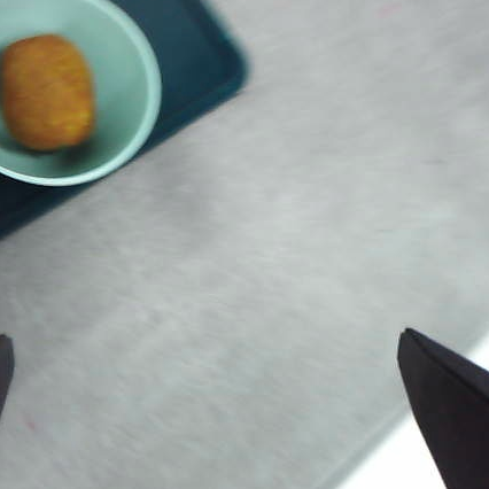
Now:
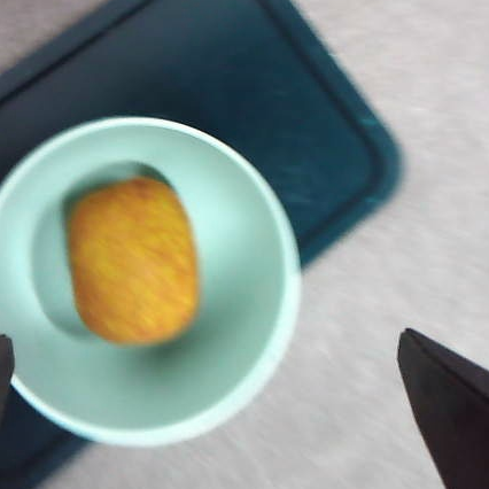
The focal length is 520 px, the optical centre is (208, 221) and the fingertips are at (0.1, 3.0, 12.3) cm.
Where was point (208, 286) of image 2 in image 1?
[100, 112]
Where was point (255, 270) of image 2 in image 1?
[130, 90]
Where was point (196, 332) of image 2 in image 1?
[91, 145]
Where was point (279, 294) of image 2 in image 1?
[144, 107]
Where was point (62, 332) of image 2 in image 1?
out of view
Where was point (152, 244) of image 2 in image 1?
[60, 70]
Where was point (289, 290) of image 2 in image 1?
[150, 106]
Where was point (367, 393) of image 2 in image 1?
[217, 222]
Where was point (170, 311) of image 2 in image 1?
[71, 118]
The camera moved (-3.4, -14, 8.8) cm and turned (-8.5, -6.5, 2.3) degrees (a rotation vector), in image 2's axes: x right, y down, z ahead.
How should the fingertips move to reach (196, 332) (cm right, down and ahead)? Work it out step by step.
Match in image 1: (91, 145)
Lens distortion: small
Without the rotation = (91, 145) rotated by (8.5, 6.5, -2.3) degrees = (144, 70)
Shift in y = 70 - 332 = -262 px
Pixels from centre = 70 - 221 = -151 px
Depth = (focal length * move down - pixels from centre * move ahead) / shift = (520 * (-14) - (-151) * 8.8) / (-262) = (-7280 - (-1328.8)) / (-262) = -5951.2 / (-262) = 22.7 cm
Right of the camera = (x - centre x) * depth / focal length = (196 - 208) * 22.7 / 520 = -0.5 cm
Down from the camera = (y - centre y) * depth / focal length = (332 - 221) * 22.7 / 520 = 4.8 cm
From the fingertips = (right, down, depth) - fingertips = (-0.5, 4.8, 22.7) - (0.1, 3.0, 12.3) = (-0.6, 1.8, 10.4) cm
Between the fingers? no
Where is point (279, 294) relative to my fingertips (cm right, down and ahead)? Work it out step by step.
Match in image 1: (144, 107)
Lens distortion: small
Without the rotation = (144, 107) rotated by (8.5, 6.5, -2.3) degrees = (196, 26)
Shift in y = 26 - 294 = -268 px
Pixels from centre = 26 - 221 = -195 px
Depth = (focal length * move down - pixels from centre * move ahead) / shift = (520 * (-14) - (-195) * 8.8) / (-268) = (-7280 - (-1716)) / (-268) = -5564 / (-268) = 20.8 cm
Right of the camera = (x - centre x) * depth / focal length = (279 - 208) * 20.8 / 520 = 2.8 cm
Down from the camera = (y - centre y) * depth / focal length = (294 - 221) * 20.8 / 520 = 2.9 cm
From the fingertips = (right, down, depth) - fingertips = (2.8, 2.9, 20.8) - (0.1, 3.0, 12.3) = (2.7, -0.1, 8.5) cm
Between the fingers? no
